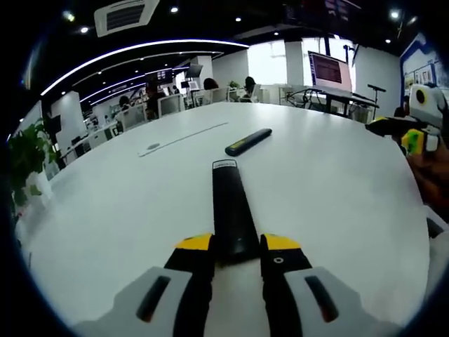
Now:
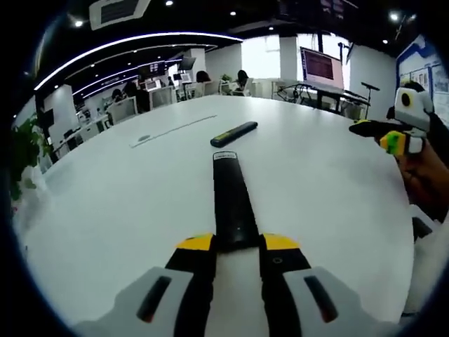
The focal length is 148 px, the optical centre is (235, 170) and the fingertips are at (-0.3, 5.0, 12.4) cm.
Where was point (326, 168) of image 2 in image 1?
[335, 173]
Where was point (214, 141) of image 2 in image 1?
[229, 149]
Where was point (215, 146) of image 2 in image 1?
[229, 154]
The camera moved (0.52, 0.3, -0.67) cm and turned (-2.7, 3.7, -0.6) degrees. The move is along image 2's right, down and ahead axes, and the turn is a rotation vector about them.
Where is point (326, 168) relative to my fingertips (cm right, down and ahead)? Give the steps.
Same point in image 1: (335, 173)
Lens distortion: too large to triangulate
Depth by eye ≈ 20.6 cm
Right of the camera ≈ 14.8 cm
Down from the camera ≈ -0.4 cm
Offset = (right, down, depth) − fingertips = (14.8, -0.4, 20.6) − (-0.3, 5.0, 12.4) = (15.1, -5.4, 8.2) cm
Between the fingers? no
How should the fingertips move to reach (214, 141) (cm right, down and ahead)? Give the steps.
Same point in image 1: (229, 149)
Lens distortion: small
Without the rotation = (229, 149) rotated by (2.7, -3.7, 0.6) degrees = (220, 142)
Disparity in x = 220 − 214 = 6 px, too small to triangulate
Depth by eye ≈ 26.6 cm
Right of the camera = (x − centre x) × depth / focal length = (214 − 235) × 26.6 / 148 = -3.8 cm
Down from the camera = (y − centre y) × depth / focal length = (141 − 170) × 26.6 / 148 = -5.2 cm
Offset = (right, down, depth) − fingertips = (-3.8, -5.2, 26.6) − (-0.3, 5.0, 12.4) = (-3.5, -10.2, 14.2) cm
Between the fingers? no
